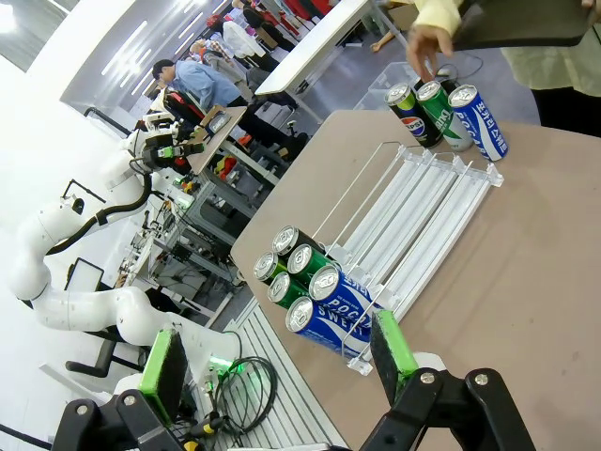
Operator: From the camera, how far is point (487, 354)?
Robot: Depth: 36.4 centimetres.
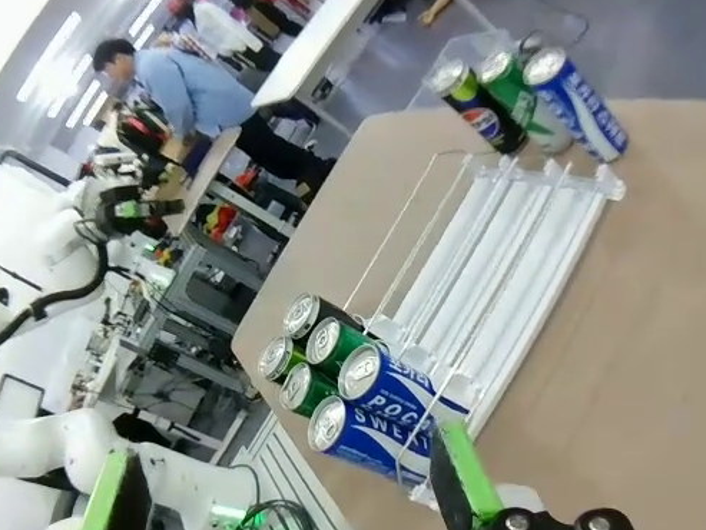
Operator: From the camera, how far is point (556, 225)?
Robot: Depth: 53.6 centimetres.
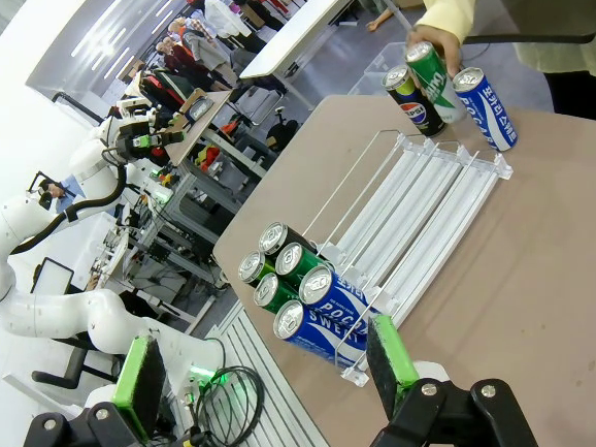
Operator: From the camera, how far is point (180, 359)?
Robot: Depth: 92.5 centimetres.
